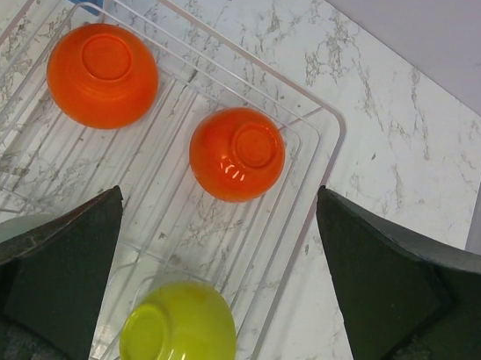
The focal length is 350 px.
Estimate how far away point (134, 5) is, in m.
0.41
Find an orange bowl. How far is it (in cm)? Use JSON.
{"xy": [102, 72], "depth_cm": 31.4}
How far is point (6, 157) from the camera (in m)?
0.35
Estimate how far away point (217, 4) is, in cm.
44.8
